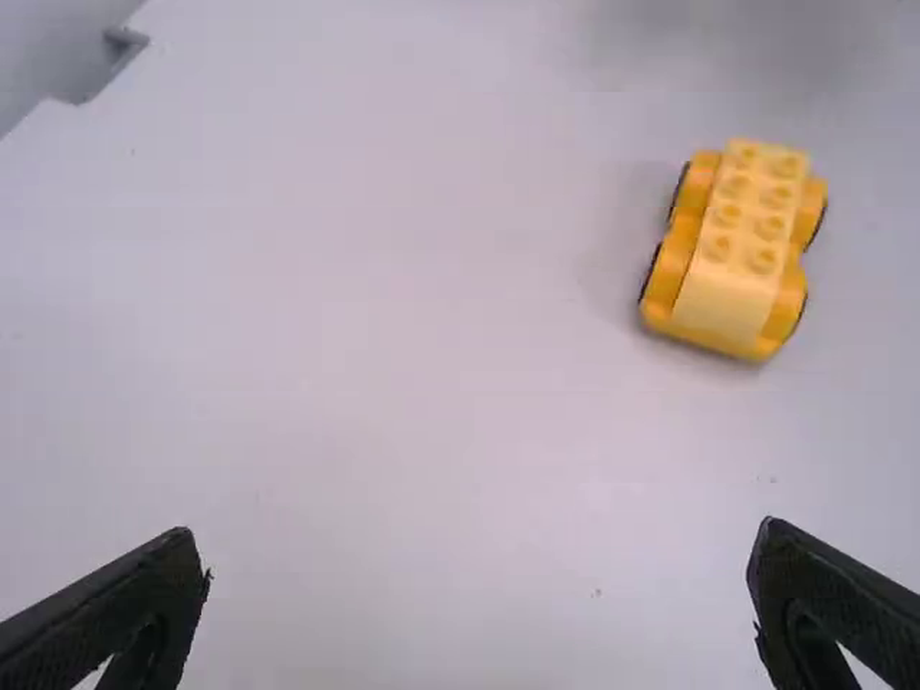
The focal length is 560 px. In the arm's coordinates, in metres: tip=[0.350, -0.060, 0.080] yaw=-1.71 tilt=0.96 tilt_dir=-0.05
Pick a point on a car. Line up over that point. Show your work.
Car: at (732, 245)
Going straight down, the gripper lands at: (520, 606)
Offset right in the image ≈ 0.088 m
Offset up in the image ≈ 0.120 m
Image right, in the arm's axes = (cos(yaw), sin(yaw)) = (cos(-1.71), sin(-1.71)) = (-0.139, -0.990)
Image up, in the arm's axes = (-sin(yaw), cos(yaw)) = (0.990, -0.139)
Move = offset right * image right + offset up * image up = 0.088 * (-0.139, -0.990) + 0.120 * (0.990, -0.139) = (0.107, -0.104) m
New position = tip + move = (0.350, -0.060) + (0.107, -0.104) = (0.457, -0.164) m
Length of the move = sqrt(0.107^2 + (-0.104)^2) = 0.149 m
Lined up already (within 0.02 m)? 0.149 >= 0.02, so no
